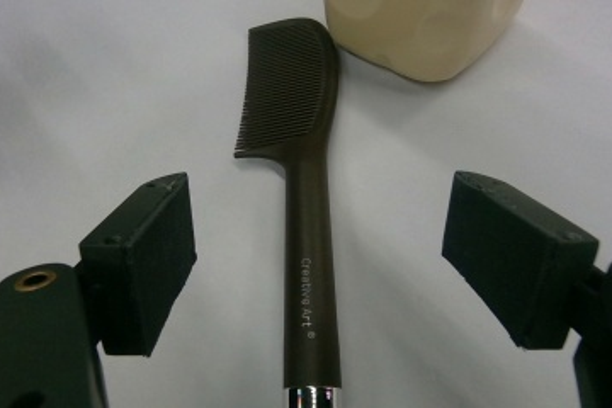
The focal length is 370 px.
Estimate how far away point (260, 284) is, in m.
0.15
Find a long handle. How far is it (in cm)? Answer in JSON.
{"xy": [313, 369], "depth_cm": 11.4}
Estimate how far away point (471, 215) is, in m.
0.09
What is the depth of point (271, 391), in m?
0.13
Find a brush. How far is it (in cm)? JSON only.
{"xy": [293, 72], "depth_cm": 20.4}
